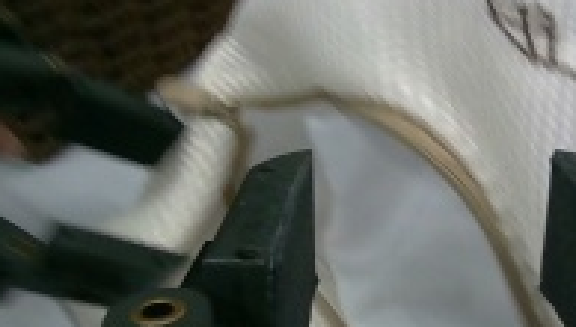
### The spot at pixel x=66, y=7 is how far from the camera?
about 0.288 m

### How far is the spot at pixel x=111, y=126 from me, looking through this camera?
about 0.224 m

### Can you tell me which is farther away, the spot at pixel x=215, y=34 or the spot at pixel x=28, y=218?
the spot at pixel x=215, y=34

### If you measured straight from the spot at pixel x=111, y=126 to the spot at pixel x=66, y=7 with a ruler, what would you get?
about 0.090 m

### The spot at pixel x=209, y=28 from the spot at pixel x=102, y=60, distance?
about 0.061 m

